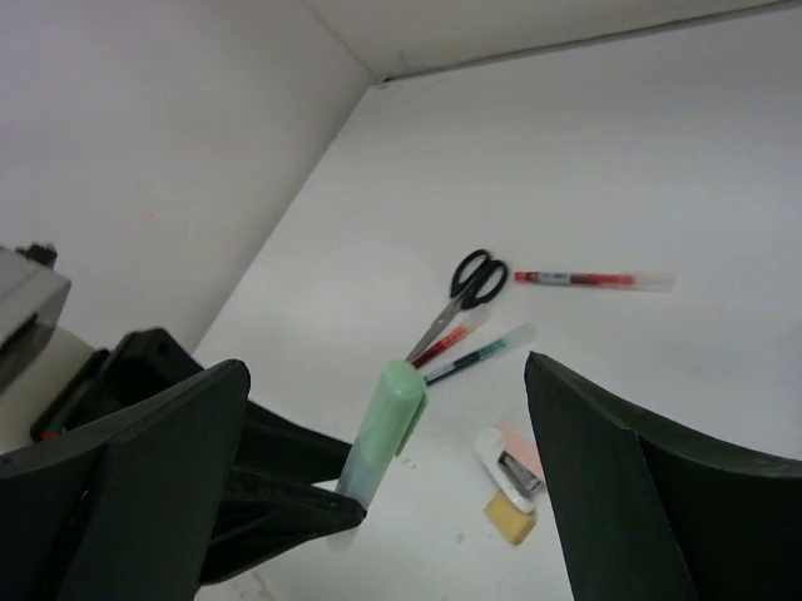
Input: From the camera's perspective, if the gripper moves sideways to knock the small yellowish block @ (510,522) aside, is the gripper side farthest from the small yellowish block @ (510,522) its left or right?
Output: Left.
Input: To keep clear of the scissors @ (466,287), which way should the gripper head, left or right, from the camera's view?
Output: Left.
